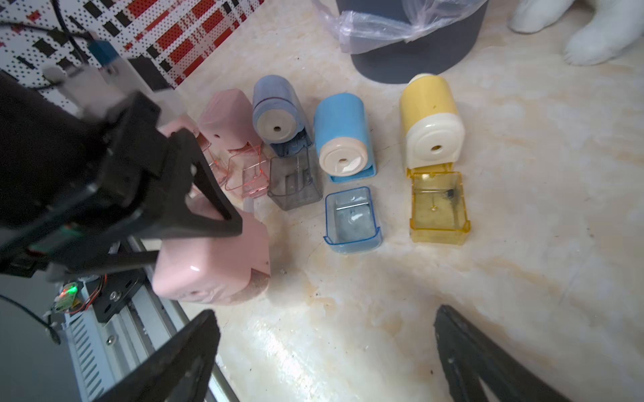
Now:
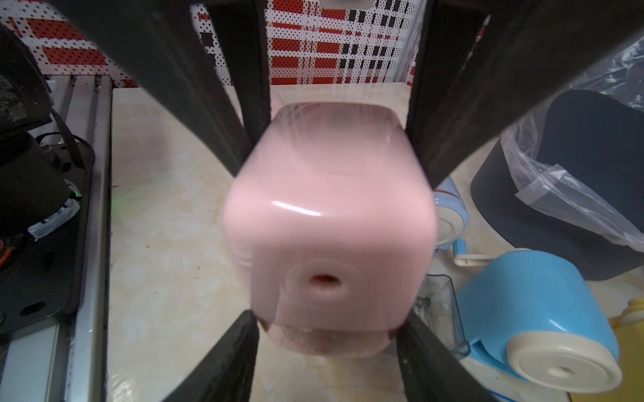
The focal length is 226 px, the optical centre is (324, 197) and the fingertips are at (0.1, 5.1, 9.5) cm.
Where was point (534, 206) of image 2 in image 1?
[355, 51]
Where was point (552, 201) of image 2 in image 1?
[357, 41]
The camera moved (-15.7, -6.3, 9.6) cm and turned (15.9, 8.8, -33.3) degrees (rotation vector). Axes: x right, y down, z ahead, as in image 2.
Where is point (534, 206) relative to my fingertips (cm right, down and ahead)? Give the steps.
In image 1: (355, 51)
Lens distortion: small
Corrected for the turn = (355, 51) rotated by (-15.9, -8.8, 33.3) degrees = (369, 153)
Parallax in x = 369 - 534 = -165 px
Pixels from centre = 369 - 324 = 45 px
Depth = (focal length * move right - pixels from centre * move ahead) / parallax = (226 * (-15.7) - 45 * 9.6) / (-165) = (-3548.2 - 432) / (-165) = -3980.2 / (-165) = 24.1 cm
Right of the camera ≈ 22.4 cm
Down from the camera ≈ 0.8 cm
From the fingertips = (right, down, depth) - fingertips = (22.4, 0.8, 24.1) - (0.1, 5.1, 9.5) = (22.3, -4.3, 14.6) cm
Would the fingertips close on that exact spot? no
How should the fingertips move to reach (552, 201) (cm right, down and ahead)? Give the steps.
In image 1: (357, 41)
Lens distortion: small
Corrected for the turn = (357, 41) rotated by (-15.9, -8.8, 33.3) degrees = (374, 148)
Parallax in x = 374 - 552 = -178 px
Pixels from centre = 374 - 324 = 50 px
Depth = (focal length * move right - pixels from centre * move ahead) / parallax = (226 * (-15.7) - 50 * 9.6) / (-178) = (-3548.2 - 480) / (-178) = -4028.2 / (-178) = 22.6 cm
Right of the camera = (x - centre x) * depth / focal length = (552 - 324) * 22.6 / 226 = 22.8 cm
Down from the camera = (y - centre y) * depth / focal length = (201 - 197) * 22.6 / 226 = 0.4 cm
From the fingertips = (right, down, depth) - fingertips = (22.8, 0.4, 22.6) - (0.1, 5.1, 9.5) = (22.7, -4.7, 13.1) cm
Would the fingertips close on that exact spot? no
